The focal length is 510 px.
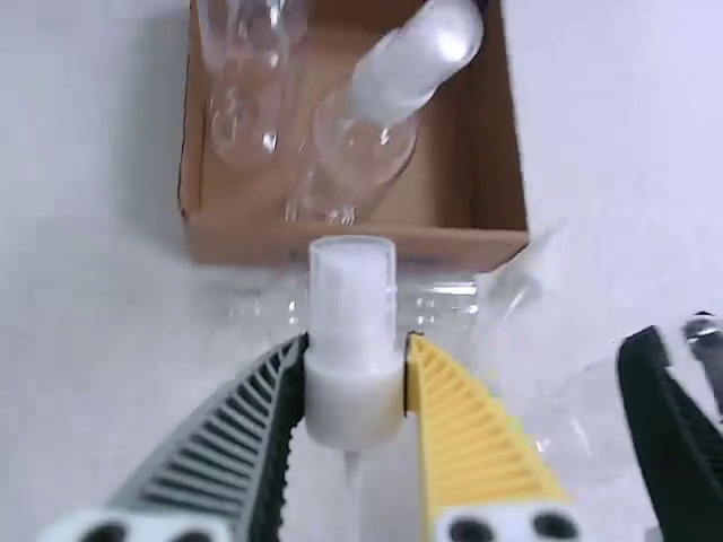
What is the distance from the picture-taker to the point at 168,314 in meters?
0.241

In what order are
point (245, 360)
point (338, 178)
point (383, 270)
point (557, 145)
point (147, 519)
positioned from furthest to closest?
point (557, 145) > point (245, 360) > point (338, 178) > point (383, 270) > point (147, 519)

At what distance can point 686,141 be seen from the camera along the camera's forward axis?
1.254 ft

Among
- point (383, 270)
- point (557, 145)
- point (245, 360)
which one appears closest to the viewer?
point (383, 270)

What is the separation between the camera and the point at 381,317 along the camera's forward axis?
0.366ft

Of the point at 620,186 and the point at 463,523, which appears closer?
the point at 463,523

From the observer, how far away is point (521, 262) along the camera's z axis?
0.304 metres

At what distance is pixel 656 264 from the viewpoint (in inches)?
13.09

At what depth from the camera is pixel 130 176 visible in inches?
10.18

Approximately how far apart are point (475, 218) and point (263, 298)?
131 millimetres

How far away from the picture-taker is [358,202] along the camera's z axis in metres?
0.221

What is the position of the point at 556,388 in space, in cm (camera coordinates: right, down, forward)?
(10.6, 6.4, 28.2)

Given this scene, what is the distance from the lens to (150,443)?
0.221 metres

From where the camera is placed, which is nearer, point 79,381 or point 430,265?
point 79,381

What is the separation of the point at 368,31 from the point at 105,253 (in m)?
0.200

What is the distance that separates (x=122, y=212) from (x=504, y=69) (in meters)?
0.214

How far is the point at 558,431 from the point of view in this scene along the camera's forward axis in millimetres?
274

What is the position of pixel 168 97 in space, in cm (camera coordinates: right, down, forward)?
(-10.6, -9.5, 27.9)

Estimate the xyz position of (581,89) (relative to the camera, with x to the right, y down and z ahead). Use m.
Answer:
(0.157, -0.132, 0.369)

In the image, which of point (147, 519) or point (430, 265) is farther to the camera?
point (430, 265)

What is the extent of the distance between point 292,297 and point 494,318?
0.373 feet

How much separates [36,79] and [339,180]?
179 mm

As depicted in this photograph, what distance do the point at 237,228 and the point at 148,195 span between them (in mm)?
75
